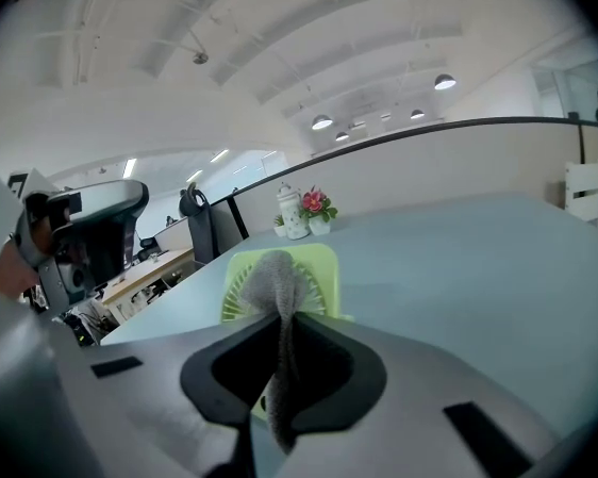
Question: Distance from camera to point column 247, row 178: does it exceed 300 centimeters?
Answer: Yes

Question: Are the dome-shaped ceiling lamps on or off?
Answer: On

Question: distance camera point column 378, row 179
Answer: Approximately 52 centimeters

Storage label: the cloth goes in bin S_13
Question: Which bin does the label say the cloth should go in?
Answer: Bin S_13

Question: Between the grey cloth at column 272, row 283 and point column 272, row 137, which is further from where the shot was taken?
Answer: Point column 272, row 137

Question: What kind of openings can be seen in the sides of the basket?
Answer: The basket has rows of narrow slots in it.

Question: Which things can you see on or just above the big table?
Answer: There is a light green basket, a grey cloth held in the gripper, a white decorated canister, a pink flower in a white pot and a small green plant.

